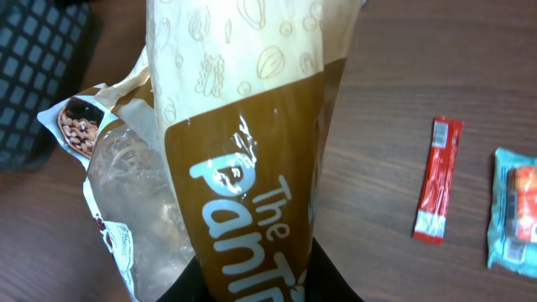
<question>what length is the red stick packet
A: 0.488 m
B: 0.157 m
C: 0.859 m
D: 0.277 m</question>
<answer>B</answer>
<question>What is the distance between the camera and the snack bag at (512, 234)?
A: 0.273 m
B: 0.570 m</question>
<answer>A</answer>
